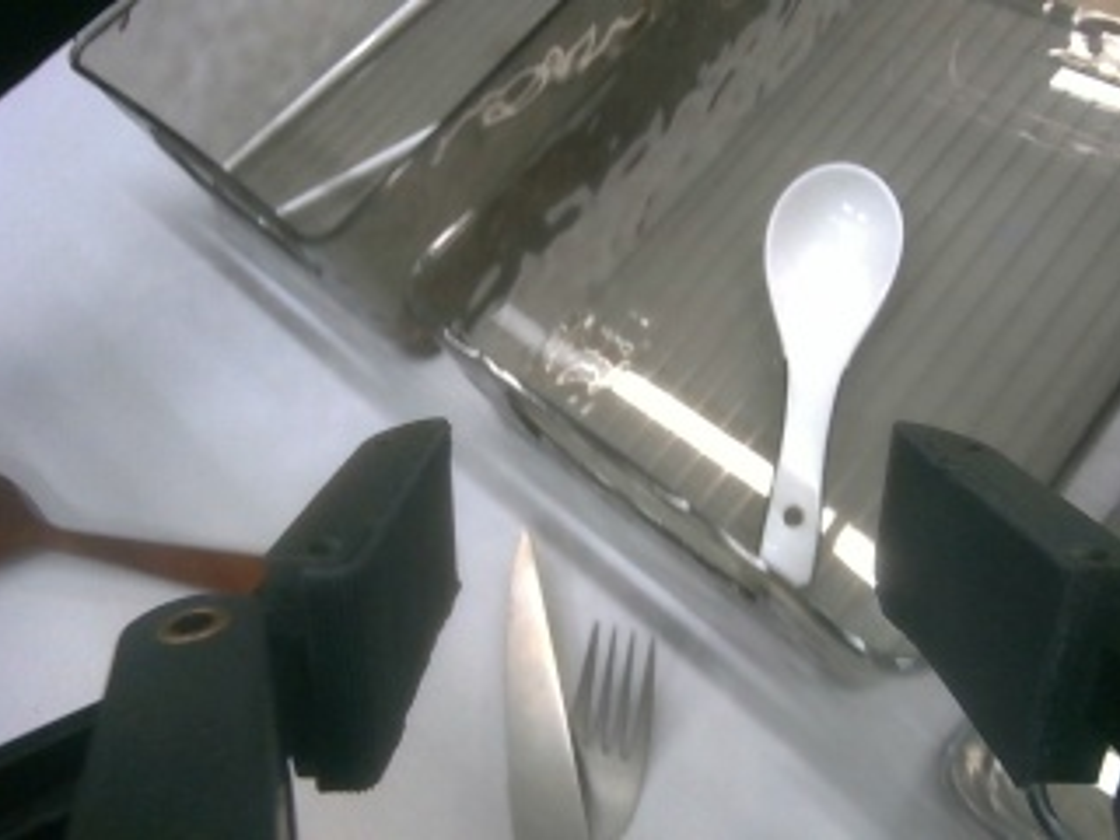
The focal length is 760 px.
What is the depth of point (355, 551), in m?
0.07
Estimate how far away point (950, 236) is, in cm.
26.0
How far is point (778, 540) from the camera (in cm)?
21.9
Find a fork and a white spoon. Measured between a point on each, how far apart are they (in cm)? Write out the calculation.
Fork: pixel (610, 715), depth ~ 22.1 cm
White spoon: pixel (831, 243), depth ~ 24.6 cm
Difference in the image plane ~ 16.0 cm
Depth difference = 24.6 - 22.1 = 2.5 cm
Distance = sqrt(difference in the image plane**2 + depth difference**2) = sqrt(16.0**2 + 2.5**2) = 16.2 cm
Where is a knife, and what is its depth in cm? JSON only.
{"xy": [551, 806], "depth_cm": 21.3}
